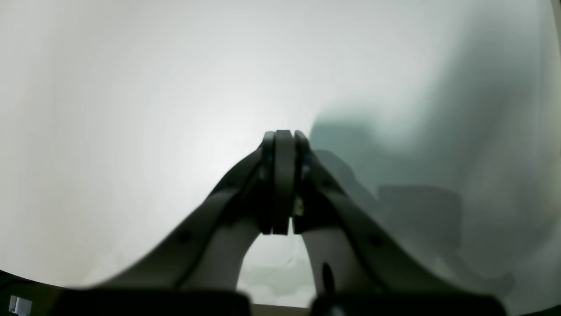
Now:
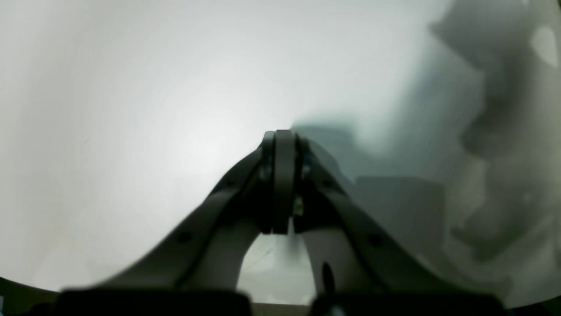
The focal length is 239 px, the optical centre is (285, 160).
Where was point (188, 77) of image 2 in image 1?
[218, 120]
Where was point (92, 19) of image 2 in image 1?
[143, 75]
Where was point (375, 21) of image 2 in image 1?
[371, 78]
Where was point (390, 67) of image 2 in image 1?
[385, 114]
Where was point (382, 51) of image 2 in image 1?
[378, 101]
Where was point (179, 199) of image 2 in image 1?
hidden
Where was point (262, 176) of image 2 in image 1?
on the gripper
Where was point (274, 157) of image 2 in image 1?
on the gripper
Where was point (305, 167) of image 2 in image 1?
on the gripper
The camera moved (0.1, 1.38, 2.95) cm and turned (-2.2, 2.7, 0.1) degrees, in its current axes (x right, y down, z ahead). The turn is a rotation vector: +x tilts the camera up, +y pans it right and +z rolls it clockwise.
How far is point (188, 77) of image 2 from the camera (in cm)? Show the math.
Match in image 1: (218, 120)
Lens distortion: small
With the camera's turn undone = (218, 120) rotated by (2.2, -2.7, -0.1) degrees = (205, 110)
Parallax in y = 110 - 77 = 33 px
Pixels from centre = 110 - 160 = -50 px
Depth = (focal length × move down - pixels from centre × move ahead) / parallax = (239 × 1.38 - (-50) × 2.95) / 33 = (329.82 - (-147.5)) / 33 = 477.32 / 33 = 14.5 cm
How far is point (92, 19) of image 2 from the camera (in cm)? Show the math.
Match in image 1: (143, 75)
Lens distortion: small
With the camera's turn undone = (143, 75) rotated by (2.2, -2.7, -0.1) degrees = (125, 62)
Parallax in y = 62 - 19 = 43 px
Pixels from centre = 62 - 160 = -98 px
Depth = (focal length × move down - pixels from centre × move ahead) / parallax = (239 × 1.38 - (-98) × 2.95) / 43 = (329.82 - (-289.1)) / 43 = 618.92 / 43 = 14.4 cm
